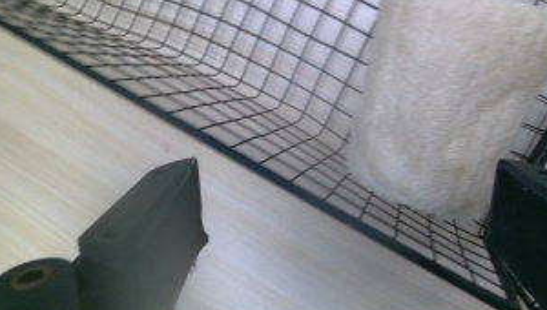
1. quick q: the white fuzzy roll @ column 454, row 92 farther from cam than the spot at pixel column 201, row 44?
No
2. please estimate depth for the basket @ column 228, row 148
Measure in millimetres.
137 mm
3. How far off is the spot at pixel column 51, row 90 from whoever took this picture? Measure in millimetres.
272 mm
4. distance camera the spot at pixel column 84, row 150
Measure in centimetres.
26.6 cm
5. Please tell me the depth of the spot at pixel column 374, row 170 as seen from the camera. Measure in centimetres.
13.9 cm
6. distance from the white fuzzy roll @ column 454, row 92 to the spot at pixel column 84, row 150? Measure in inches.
9.0 in
